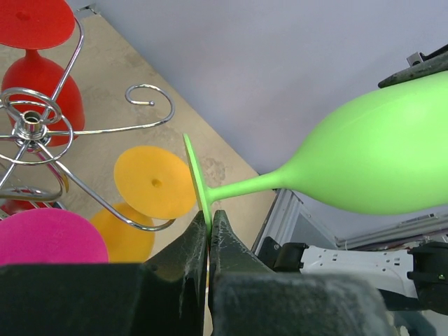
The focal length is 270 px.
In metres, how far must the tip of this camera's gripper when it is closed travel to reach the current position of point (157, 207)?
0.087

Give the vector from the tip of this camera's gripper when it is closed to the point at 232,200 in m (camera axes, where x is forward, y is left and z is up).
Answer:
(0.577, -0.022, -0.055)

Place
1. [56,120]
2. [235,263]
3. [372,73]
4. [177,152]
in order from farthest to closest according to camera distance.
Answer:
[177,152] → [372,73] → [56,120] → [235,263]

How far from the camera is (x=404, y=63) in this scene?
1.744ft

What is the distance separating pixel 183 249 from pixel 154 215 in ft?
0.429

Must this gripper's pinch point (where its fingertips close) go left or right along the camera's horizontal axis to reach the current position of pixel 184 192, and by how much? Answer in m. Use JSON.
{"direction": "left", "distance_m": 0.031}

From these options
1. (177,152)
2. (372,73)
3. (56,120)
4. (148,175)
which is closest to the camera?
(56,120)

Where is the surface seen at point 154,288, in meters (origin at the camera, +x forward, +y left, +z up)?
(0.041, 0.011, -0.018)

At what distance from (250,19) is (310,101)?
0.773 ft

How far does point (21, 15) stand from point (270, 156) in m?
0.662

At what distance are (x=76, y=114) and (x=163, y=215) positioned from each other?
208 millimetres

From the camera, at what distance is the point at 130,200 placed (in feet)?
0.689

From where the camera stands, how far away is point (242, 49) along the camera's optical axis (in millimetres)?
651

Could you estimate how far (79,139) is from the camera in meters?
0.550

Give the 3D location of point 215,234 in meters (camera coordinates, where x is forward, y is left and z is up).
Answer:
(0.106, 0.005, -0.025)

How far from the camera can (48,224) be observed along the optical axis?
17.3 cm

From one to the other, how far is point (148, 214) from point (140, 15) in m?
0.681

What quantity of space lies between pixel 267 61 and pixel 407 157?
1.842 feet

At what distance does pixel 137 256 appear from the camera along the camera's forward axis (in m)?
0.275

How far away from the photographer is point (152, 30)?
2.345 ft

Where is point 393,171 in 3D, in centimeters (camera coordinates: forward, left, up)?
(14.3, -8.8, 0.0)

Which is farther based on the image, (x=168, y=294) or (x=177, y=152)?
(x=177, y=152)

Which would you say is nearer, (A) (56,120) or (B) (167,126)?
(A) (56,120)

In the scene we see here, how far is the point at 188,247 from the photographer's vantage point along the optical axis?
0.303ft

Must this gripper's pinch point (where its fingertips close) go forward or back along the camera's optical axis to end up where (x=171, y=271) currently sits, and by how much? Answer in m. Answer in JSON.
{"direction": "back", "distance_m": 0.077}

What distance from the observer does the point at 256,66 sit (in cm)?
66.2

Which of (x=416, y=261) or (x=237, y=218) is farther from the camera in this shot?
(x=237, y=218)
